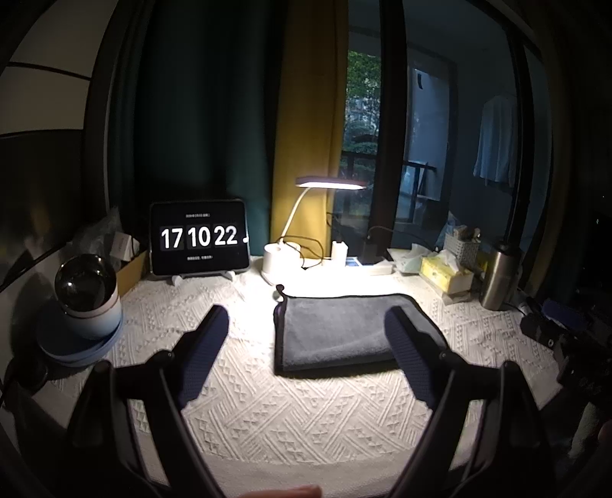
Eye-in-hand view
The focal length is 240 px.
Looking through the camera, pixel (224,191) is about 57.8 centimeters away.
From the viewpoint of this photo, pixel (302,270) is 60.5 centimeters away.
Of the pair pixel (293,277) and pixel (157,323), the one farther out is pixel (293,277).
